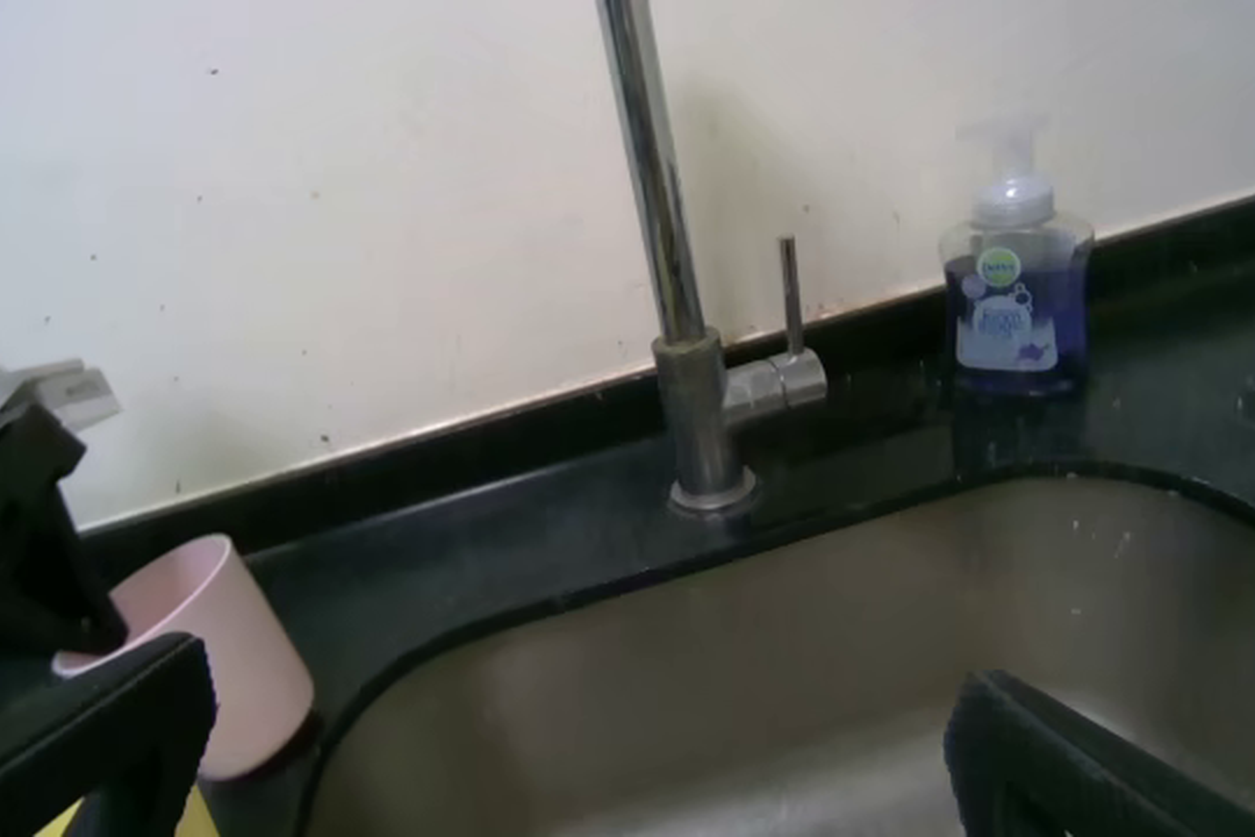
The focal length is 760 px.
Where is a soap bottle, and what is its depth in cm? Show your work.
Position in the image: (1014, 254)
Endpoints: (1015, 119), (1015, 394)
Apparent size = 394 - 119 = 275 px
Physical size ~ 17.2 cm
Distance = focal length * physical size / apparent size = 760 * 17.2 / 275 = 47.5 cm
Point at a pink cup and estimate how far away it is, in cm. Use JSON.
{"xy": [156, 594], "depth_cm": 34.1}
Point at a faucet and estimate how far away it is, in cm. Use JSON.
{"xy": [714, 396], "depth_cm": 42.0}
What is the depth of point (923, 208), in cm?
54.6
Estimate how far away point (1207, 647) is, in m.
0.36
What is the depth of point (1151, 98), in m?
0.55
